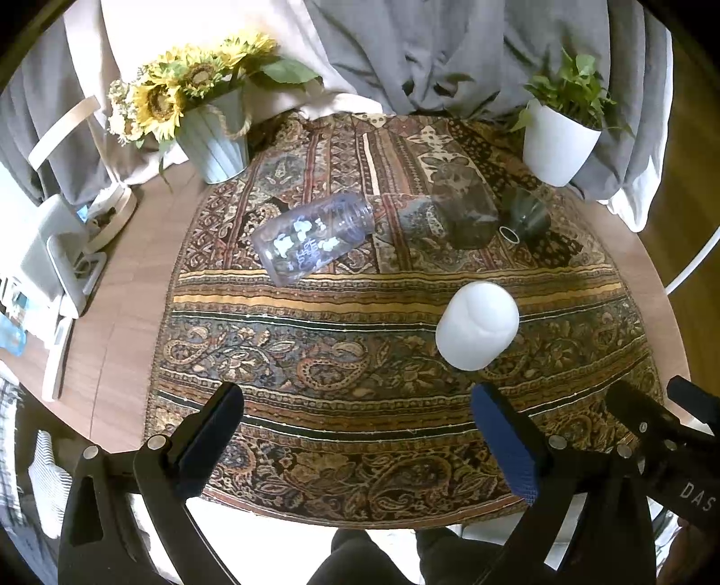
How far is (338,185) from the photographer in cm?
38.8

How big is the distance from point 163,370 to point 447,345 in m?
0.305

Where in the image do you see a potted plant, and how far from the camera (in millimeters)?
[560, 143], 311 millimeters

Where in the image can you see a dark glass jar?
[466, 206]

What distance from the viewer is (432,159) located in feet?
1.388

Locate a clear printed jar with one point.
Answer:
[313, 236]

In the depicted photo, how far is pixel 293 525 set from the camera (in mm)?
180

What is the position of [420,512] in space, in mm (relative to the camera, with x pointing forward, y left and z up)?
(182, -54, -177)

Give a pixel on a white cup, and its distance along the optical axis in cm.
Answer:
[477, 324], 19.9 cm

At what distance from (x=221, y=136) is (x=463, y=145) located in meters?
0.449

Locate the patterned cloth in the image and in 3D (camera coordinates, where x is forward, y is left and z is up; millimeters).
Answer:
(342, 360), at (256, 13, -53)

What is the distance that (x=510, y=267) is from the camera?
0.301m

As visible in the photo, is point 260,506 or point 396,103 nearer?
point 260,506

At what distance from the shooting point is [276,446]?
8.56 inches

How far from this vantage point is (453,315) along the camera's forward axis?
21.5 cm

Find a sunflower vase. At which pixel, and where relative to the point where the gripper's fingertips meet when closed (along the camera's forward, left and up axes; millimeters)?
[214, 134], offset (204, 226, 304)

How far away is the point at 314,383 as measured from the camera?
24.7 cm

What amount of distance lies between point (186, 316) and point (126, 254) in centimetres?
24.3

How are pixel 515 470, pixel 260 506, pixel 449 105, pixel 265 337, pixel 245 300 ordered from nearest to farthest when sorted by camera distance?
pixel 515 470, pixel 260 506, pixel 265 337, pixel 245 300, pixel 449 105

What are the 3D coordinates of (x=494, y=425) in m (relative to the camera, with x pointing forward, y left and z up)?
(0.084, -0.050, -0.043)

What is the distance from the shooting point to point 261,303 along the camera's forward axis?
0.292 metres

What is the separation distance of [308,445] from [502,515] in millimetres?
194

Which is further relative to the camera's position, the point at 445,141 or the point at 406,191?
the point at 445,141
